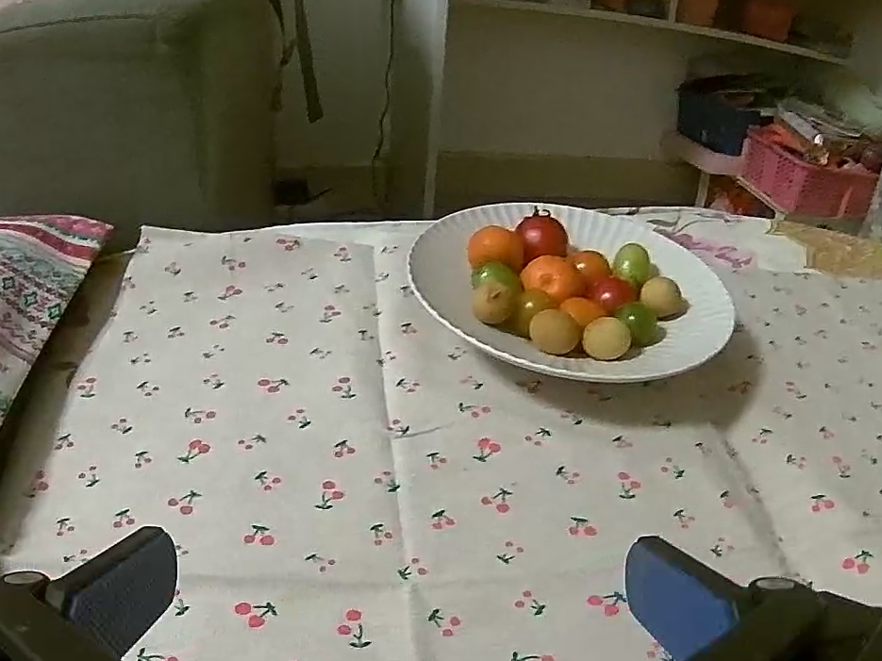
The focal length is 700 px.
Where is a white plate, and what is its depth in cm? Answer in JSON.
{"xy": [435, 265], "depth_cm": 44.8}
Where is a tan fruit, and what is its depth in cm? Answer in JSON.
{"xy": [608, 338], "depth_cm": 39.0}
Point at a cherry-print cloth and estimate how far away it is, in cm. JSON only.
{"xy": [404, 524], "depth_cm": 32.4}
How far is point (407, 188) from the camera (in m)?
1.132
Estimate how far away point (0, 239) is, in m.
0.417
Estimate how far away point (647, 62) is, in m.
1.345
